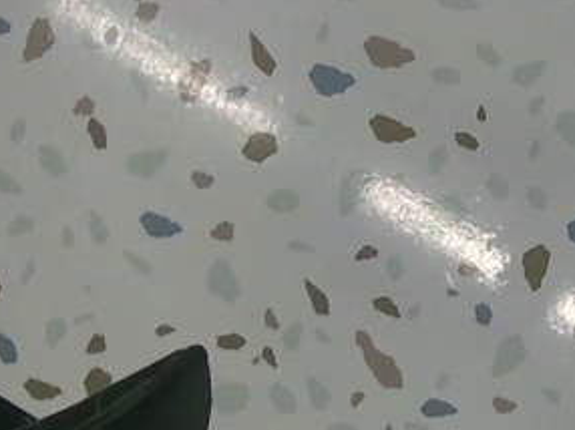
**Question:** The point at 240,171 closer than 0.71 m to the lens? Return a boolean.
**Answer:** true

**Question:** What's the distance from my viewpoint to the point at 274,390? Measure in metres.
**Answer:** 0.367 m

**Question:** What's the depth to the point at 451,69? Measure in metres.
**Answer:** 0.313 m

